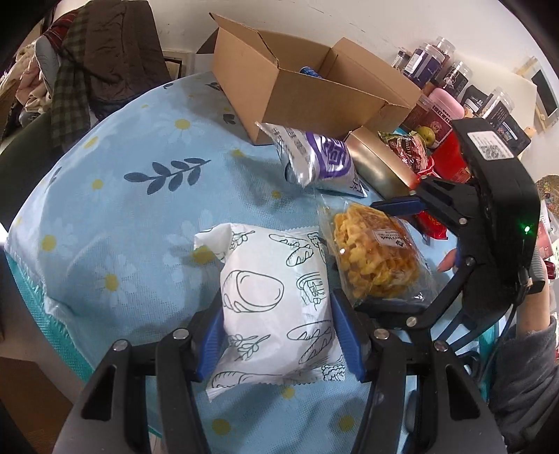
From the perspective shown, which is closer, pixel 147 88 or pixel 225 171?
pixel 225 171

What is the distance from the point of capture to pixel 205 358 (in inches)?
2.63

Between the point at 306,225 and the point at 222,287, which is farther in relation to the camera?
the point at 306,225

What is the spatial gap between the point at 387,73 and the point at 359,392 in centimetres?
41.8

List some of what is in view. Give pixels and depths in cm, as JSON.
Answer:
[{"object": "small gold carton", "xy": [381, 164], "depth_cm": 20.6}, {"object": "blue daisy-print tablecloth", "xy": [115, 196], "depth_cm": 12.1}, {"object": "open cardboard box", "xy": [311, 91], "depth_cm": 15.8}, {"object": "white bread packet", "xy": [276, 300], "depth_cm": 9.0}]

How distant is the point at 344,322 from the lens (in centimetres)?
8.5

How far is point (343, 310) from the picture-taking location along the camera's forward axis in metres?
0.091

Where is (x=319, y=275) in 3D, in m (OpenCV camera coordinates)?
(0.021, 0.020, 0.108)

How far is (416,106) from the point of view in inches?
13.89

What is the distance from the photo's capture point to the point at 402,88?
23.4 centimetres

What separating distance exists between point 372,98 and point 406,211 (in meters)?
0.128

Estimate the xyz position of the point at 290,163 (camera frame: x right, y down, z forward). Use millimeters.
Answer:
(8, -50, 143)

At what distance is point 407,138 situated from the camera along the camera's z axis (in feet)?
0.762

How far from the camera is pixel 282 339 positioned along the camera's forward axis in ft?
0.277

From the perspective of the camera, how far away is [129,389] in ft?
0.140

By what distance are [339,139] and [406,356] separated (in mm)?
247

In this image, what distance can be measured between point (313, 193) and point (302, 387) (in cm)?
15.5

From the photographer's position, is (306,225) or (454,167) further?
(454,167)
